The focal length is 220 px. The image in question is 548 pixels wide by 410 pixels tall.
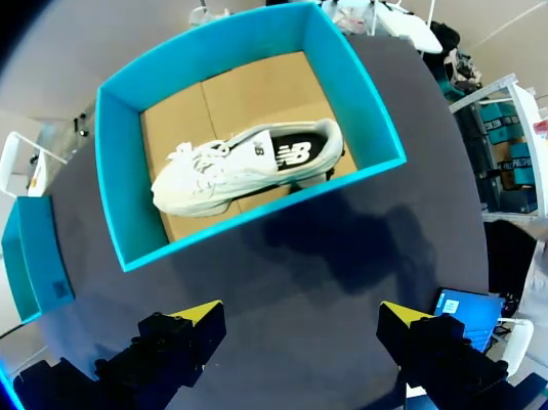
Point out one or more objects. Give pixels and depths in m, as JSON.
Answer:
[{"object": "white shoe", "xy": [236, 164], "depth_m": 0.257}]

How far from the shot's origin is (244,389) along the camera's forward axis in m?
0.342

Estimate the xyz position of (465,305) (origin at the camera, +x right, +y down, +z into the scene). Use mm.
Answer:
(450, 230, 317)

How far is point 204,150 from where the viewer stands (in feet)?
0.876

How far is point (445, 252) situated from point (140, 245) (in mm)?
563

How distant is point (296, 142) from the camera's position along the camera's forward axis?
1.004 ft

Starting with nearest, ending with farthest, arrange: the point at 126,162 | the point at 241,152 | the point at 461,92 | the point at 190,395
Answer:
the point at 241,152, the point at 126,162, the point at 190,395, the point at 461,92

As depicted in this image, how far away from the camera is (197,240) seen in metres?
0.215

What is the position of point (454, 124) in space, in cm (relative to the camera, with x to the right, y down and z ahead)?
(41.9, -21.3, 35.7)

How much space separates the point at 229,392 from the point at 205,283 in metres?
0.277

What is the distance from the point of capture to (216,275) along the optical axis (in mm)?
352

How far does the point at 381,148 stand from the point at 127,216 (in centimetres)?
35.9

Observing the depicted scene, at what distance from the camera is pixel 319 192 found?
0.705ft

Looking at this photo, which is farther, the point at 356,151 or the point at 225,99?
the point at 225,99

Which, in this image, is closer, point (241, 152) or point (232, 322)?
point (241, 152)

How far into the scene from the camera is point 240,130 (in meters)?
0.357

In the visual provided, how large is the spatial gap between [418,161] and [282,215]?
29.1 cm

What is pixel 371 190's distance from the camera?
35.3 cm
